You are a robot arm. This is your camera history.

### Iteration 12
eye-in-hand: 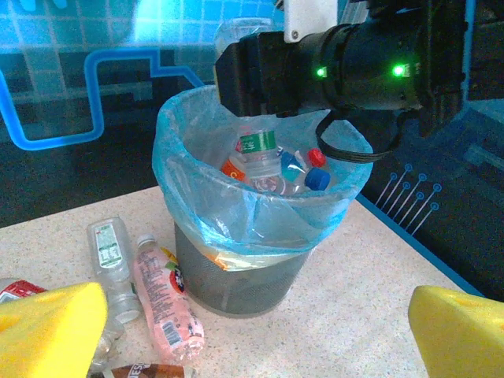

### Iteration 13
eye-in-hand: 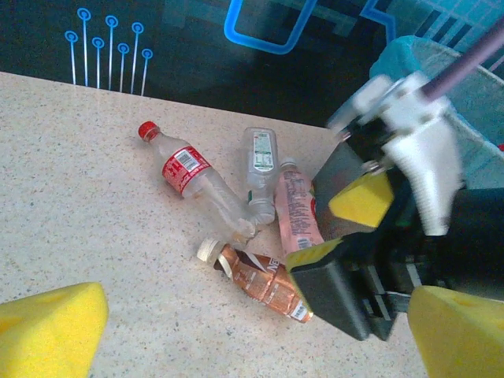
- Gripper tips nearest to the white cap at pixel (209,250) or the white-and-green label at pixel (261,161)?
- The white cap
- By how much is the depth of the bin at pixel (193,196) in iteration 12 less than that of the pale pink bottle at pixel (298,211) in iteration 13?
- 15.5 cm
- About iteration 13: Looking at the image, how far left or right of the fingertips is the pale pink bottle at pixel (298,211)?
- Right: 6.1 cm
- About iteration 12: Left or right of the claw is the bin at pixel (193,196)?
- Left
